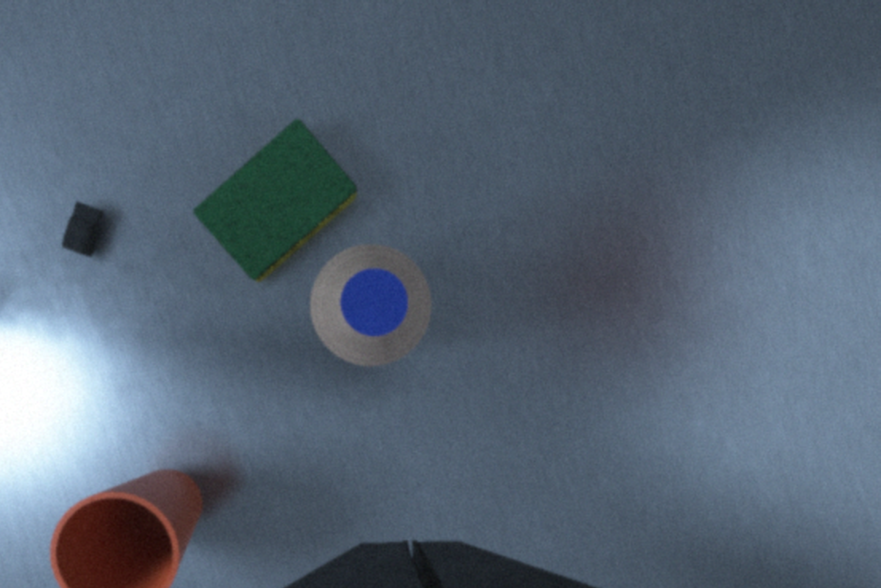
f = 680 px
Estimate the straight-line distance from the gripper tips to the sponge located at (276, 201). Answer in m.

0.325 meters, roughly.

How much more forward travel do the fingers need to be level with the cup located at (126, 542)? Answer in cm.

Roughly 28.4 centimeters.

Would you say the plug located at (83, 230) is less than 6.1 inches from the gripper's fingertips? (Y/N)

N.

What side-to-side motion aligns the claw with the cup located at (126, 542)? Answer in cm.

15.0 centimeters left, more or less.

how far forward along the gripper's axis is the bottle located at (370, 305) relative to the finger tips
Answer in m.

0.182 meters.

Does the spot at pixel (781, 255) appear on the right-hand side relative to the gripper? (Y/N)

Y.

